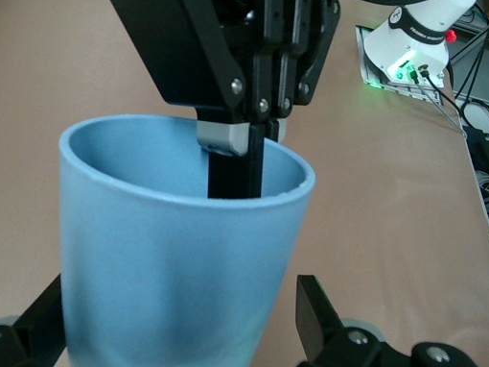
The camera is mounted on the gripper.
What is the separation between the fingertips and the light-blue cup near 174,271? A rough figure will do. 6 centimeters.
